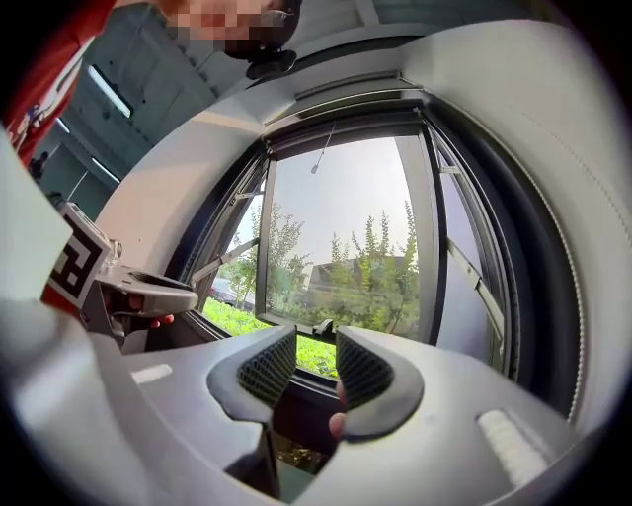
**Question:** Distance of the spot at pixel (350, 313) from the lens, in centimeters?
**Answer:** 50 centimeters.

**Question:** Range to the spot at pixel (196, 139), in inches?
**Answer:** 13 inches.

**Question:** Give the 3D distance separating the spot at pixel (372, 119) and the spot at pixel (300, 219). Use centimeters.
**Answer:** 48 centimeters.

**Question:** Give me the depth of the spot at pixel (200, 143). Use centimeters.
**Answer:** 36 centimeters.

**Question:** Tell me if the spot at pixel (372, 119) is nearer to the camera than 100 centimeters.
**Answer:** Yes.

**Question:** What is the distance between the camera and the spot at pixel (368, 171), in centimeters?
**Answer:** 49 centimeters.

